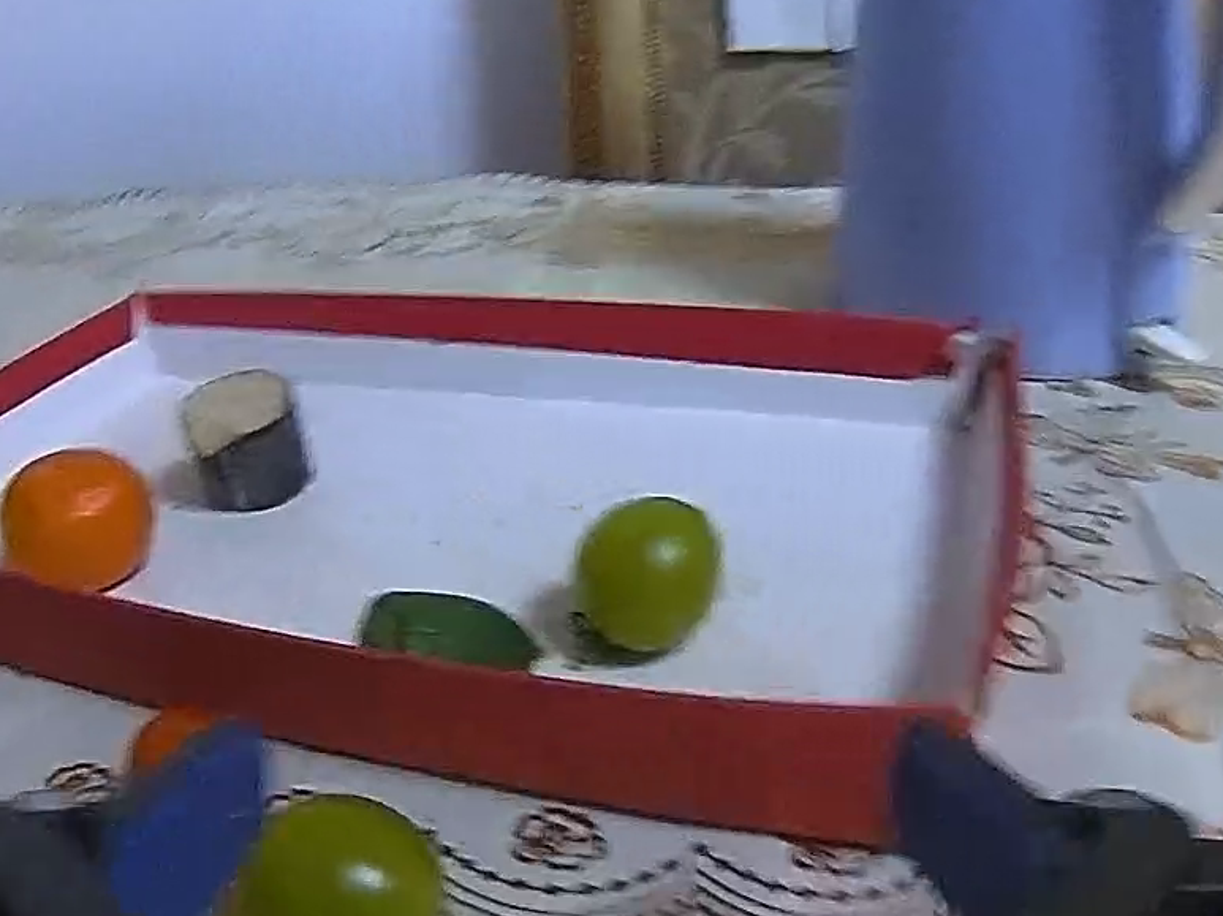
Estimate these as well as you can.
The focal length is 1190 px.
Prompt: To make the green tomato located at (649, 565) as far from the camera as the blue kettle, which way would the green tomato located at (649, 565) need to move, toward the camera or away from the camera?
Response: away from the camera

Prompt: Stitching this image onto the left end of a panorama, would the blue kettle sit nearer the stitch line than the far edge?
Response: yes

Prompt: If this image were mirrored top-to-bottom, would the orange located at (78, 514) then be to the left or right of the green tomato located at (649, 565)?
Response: left

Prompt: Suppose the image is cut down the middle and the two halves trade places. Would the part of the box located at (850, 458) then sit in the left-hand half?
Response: yes

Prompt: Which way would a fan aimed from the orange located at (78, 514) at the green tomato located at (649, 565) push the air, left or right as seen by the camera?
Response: right

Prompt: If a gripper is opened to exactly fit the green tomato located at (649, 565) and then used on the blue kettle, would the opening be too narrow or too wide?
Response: too narrow

